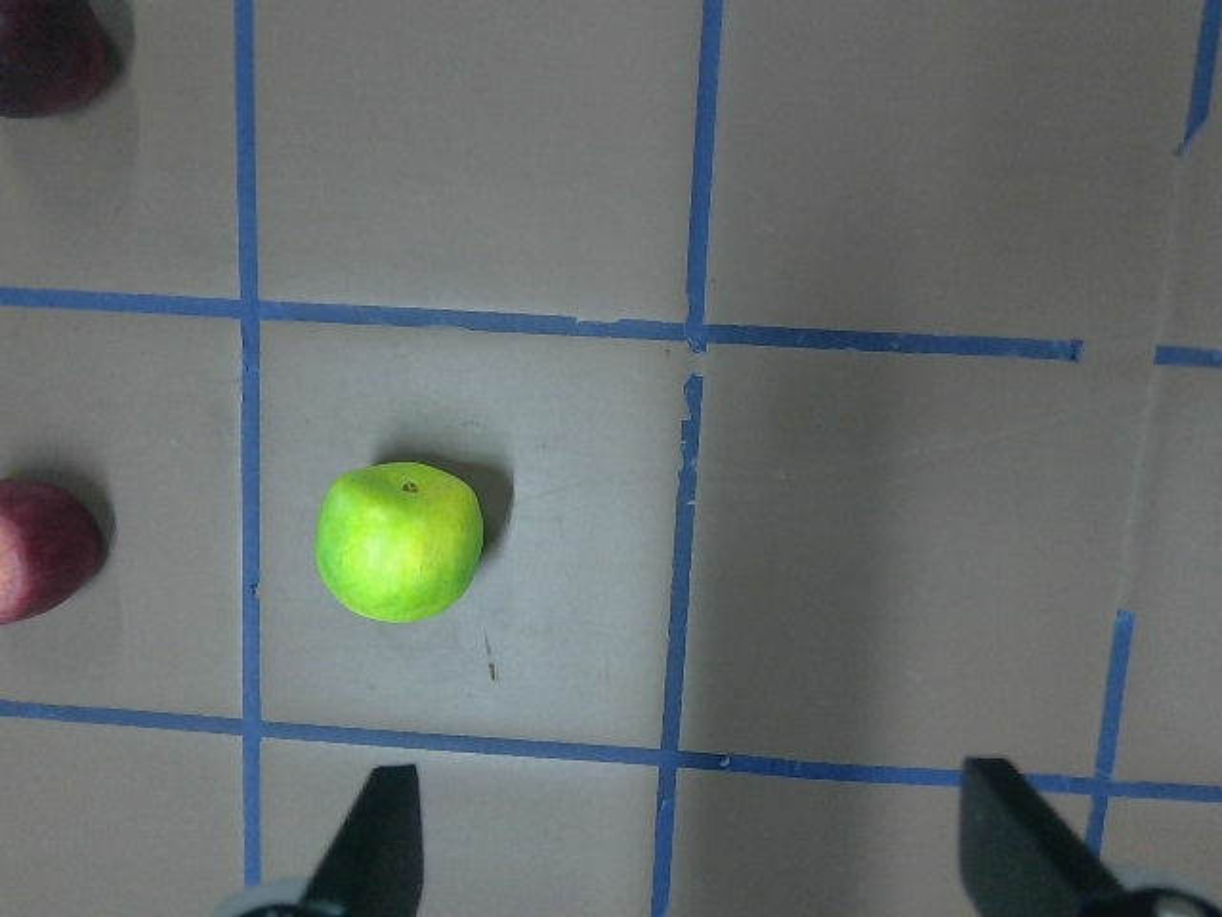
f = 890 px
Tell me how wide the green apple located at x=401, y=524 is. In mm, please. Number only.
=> 78
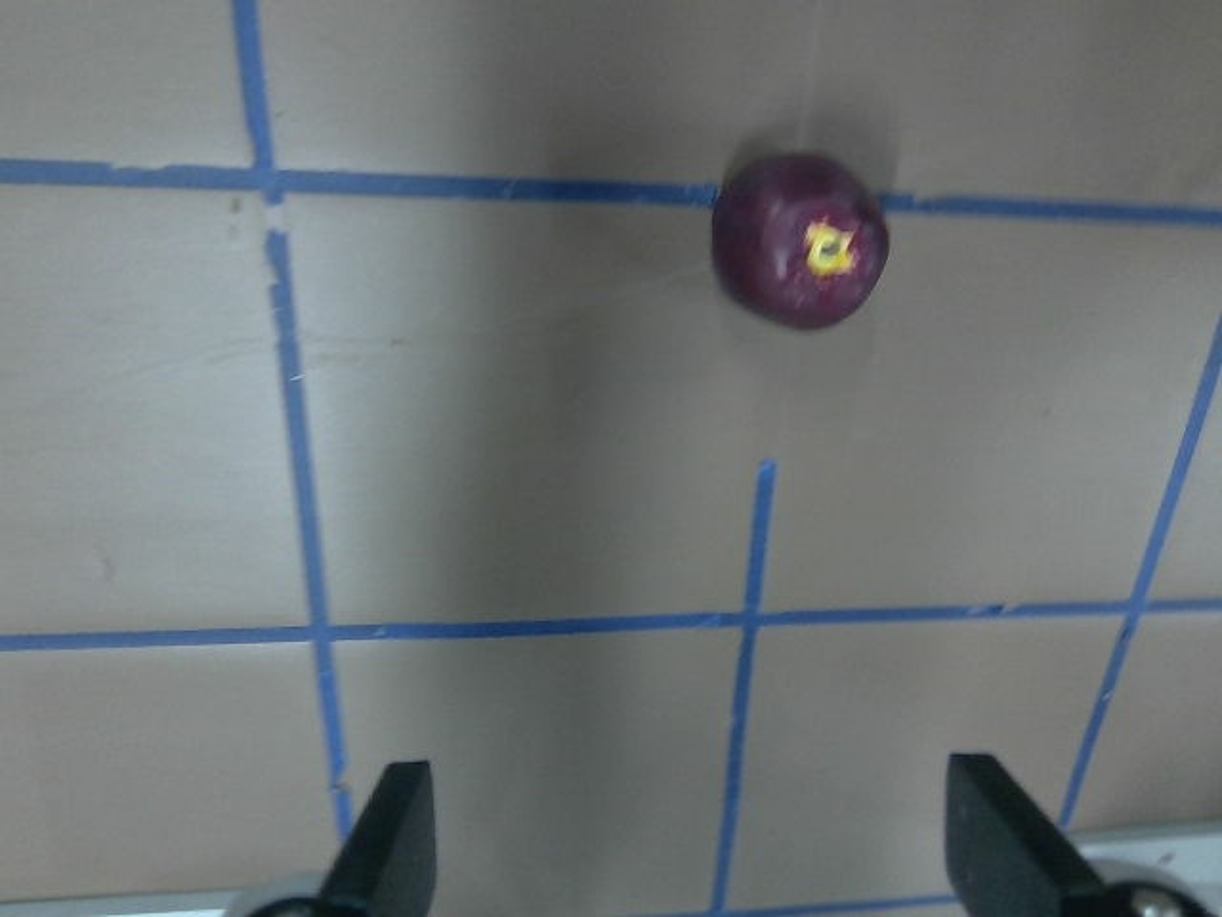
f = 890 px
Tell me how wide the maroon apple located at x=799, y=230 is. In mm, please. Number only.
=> 75
